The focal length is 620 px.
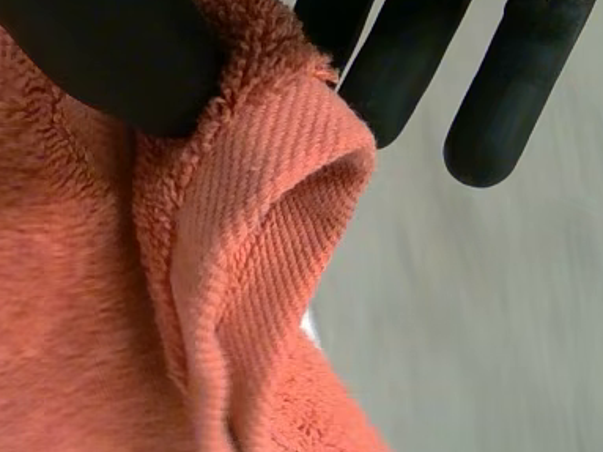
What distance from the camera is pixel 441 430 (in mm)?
608

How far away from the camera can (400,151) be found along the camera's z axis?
582 mm

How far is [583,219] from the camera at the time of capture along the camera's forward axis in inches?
21.33

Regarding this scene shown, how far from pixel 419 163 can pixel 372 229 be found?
78 millimetres

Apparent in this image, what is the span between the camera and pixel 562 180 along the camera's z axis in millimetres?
542

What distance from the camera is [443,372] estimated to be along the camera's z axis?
0.600 meters

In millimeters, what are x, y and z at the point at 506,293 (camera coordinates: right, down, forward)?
(185, 60, 572)

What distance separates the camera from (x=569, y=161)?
538 millimetres

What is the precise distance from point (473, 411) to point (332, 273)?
7.15 inches

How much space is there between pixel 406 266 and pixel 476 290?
66mm

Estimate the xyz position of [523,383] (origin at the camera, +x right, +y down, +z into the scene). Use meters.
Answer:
(0.201, 0.141, 0.578)

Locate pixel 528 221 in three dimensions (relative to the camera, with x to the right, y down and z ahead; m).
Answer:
(0.201, -0.005, 0.556)

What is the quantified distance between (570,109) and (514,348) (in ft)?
0.720

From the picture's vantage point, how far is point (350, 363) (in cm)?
62.7

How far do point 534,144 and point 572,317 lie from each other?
156 millimetres

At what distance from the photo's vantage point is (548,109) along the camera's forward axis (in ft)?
1.763

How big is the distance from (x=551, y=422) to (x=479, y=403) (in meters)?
0.063

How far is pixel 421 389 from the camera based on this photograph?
60.9 cm
